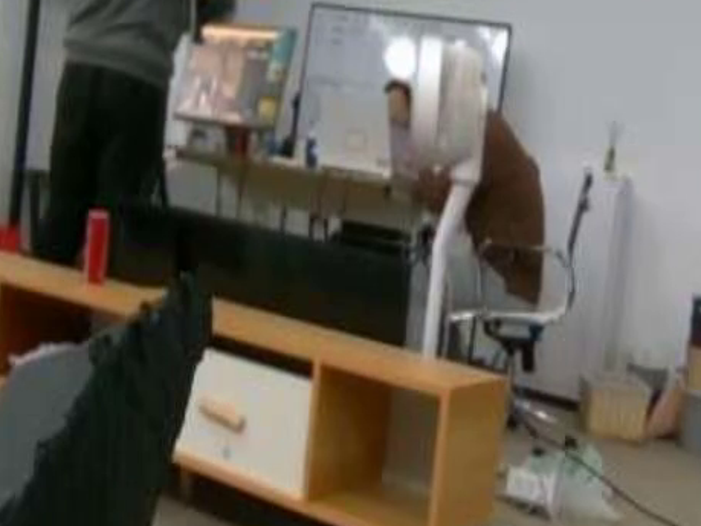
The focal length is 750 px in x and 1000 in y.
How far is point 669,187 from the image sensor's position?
3881 mm

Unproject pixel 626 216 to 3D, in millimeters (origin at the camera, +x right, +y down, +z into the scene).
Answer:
(1556, -207, 4003)

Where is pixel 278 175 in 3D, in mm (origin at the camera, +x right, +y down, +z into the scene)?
(-271, -271, 3086)

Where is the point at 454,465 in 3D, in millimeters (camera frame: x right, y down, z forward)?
(198, 280, 1365)

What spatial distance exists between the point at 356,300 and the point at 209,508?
535 millimetres

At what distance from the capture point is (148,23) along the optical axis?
8.693 feet

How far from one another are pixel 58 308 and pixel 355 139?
1.206m

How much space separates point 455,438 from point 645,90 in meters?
3.130

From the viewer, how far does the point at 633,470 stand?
9.367ft

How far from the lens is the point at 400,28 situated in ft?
15.425

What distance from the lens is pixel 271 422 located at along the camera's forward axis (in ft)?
5.055

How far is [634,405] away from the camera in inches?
129.66

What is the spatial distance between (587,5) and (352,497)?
330.2cm

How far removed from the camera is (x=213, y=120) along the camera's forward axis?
128.56 inches

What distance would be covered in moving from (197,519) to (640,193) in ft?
9.902

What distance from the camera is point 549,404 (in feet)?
12.673

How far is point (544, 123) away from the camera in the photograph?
4280 millimetres
